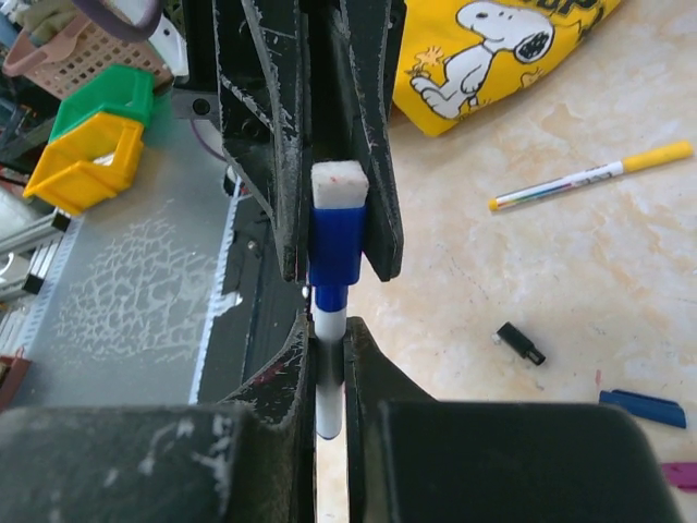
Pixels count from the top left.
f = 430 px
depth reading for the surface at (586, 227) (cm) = 31.4
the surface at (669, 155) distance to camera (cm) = 30.0
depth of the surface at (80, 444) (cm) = 3.2
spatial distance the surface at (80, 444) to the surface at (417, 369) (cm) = 31.0
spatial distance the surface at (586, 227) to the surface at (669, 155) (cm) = 7.3
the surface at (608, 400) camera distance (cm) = 25.2
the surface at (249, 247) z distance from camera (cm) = 47.7
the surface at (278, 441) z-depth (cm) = 4.4
